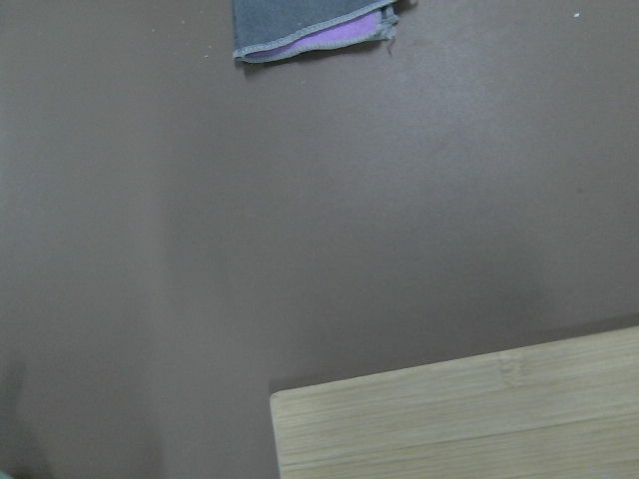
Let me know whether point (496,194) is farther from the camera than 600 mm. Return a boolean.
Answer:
False
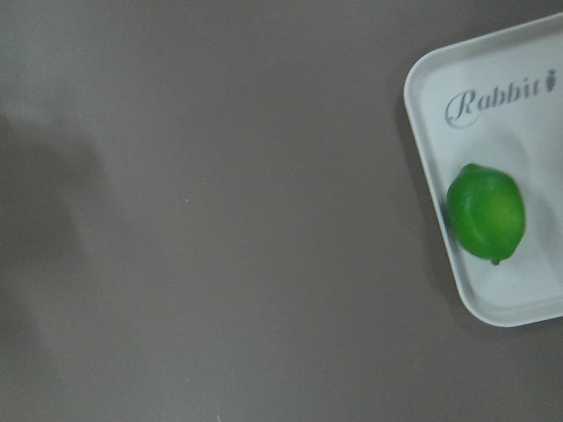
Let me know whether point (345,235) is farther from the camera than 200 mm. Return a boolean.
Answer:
True
